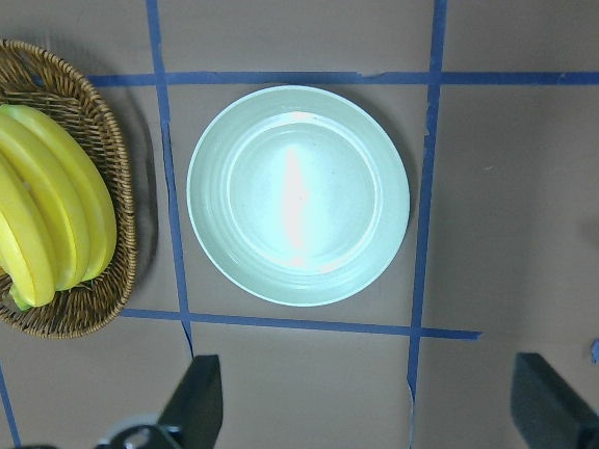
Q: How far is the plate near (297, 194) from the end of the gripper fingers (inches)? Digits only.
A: 11.7
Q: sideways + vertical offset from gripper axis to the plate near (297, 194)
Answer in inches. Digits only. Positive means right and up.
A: -1.9, 1.1
